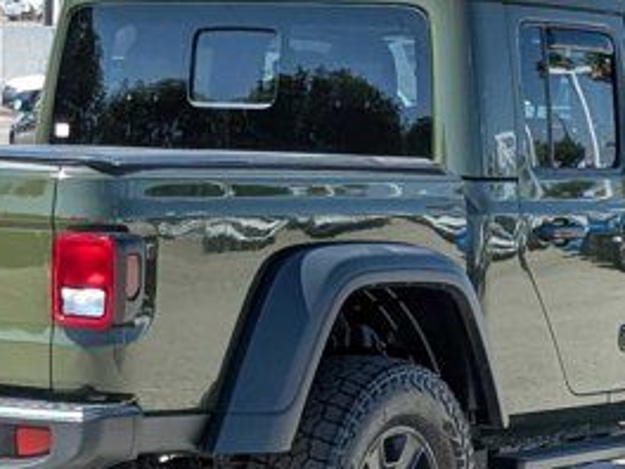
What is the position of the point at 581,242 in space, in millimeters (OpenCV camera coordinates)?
(862, 27, 8140)

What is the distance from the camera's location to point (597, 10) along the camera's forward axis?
331 inches

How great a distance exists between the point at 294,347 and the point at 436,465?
846 mm

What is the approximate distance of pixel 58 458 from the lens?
6.29m

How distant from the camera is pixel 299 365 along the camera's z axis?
22.1ft

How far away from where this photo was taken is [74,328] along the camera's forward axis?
20.8 ft

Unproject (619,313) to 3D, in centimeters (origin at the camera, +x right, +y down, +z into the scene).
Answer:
(101, 26, 836)

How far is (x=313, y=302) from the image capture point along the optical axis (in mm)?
6768

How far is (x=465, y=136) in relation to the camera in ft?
25.2

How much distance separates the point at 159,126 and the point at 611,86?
152 cm

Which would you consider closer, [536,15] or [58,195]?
[58,195]

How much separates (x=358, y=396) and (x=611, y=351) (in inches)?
62.4

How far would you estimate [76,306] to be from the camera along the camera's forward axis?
249 inches

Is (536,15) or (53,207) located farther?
(536,15)

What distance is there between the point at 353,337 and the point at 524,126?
35.6 inches

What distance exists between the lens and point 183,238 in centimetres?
649

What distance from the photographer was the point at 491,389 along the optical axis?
25.2 ft

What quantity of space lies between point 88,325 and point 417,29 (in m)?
1.93

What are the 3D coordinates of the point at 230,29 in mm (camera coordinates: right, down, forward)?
(-264, -662, 8207)

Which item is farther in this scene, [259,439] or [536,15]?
[536,15]

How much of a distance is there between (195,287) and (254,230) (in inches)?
10.7
